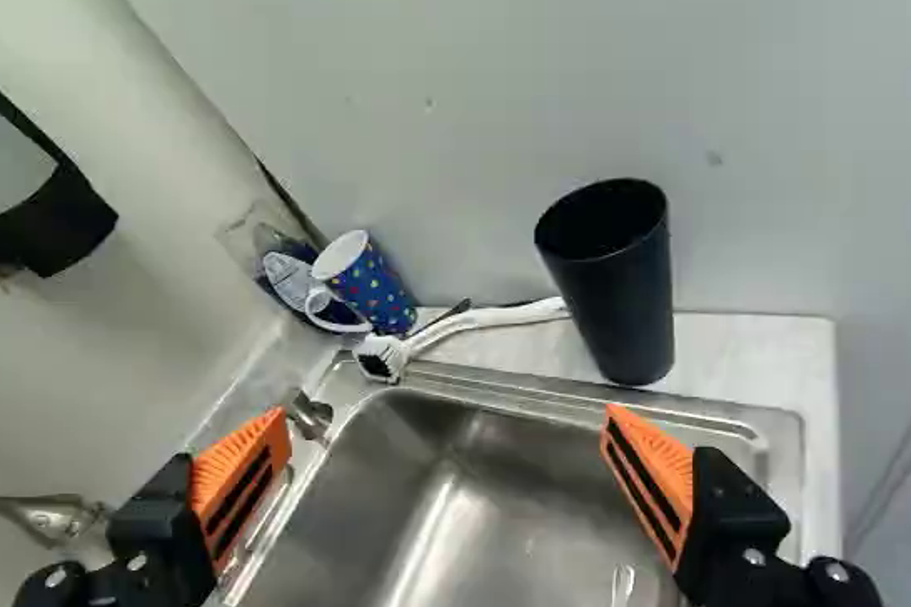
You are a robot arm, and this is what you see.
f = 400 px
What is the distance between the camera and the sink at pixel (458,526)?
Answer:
57.1 cm
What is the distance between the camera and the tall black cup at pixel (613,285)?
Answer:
27.0 cm
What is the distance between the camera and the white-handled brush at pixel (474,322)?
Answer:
50.3 cm
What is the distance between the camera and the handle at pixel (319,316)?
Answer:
54.4 cm
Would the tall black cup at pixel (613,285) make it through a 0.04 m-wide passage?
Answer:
no
